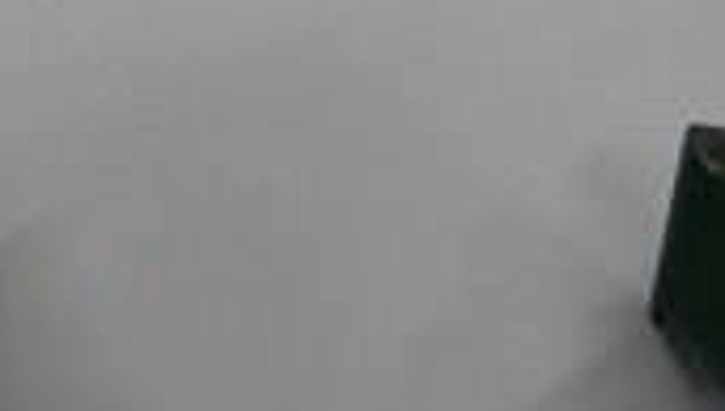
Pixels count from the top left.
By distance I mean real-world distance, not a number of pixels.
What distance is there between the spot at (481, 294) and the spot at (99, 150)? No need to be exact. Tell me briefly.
Estimated: 5 centimetres.

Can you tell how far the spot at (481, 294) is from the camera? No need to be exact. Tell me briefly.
Estimated at 11 centimetres.

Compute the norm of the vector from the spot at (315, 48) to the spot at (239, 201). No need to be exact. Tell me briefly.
Roughly 3 centimetres in a straight line.

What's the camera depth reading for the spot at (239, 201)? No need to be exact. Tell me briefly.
The spot at (239, 201) sits about 11 centimetres away.

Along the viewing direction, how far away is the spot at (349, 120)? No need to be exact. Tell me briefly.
12 centimetres, roughly.

